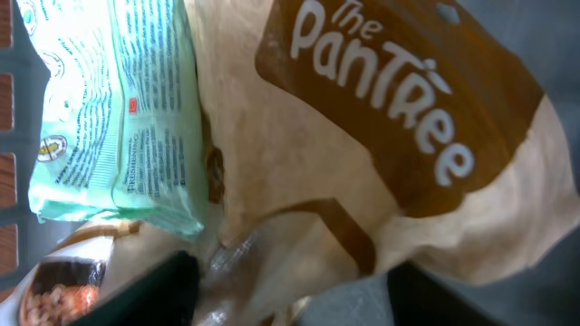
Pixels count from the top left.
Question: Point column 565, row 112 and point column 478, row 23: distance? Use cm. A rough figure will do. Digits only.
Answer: 4

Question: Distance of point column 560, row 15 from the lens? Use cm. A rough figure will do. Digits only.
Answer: 9

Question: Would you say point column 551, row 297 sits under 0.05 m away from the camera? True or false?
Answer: false

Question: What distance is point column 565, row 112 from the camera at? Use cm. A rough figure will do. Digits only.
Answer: 9

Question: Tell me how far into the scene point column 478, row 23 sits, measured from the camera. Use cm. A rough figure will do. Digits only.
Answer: 9

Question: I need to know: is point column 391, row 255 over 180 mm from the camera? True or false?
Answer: false

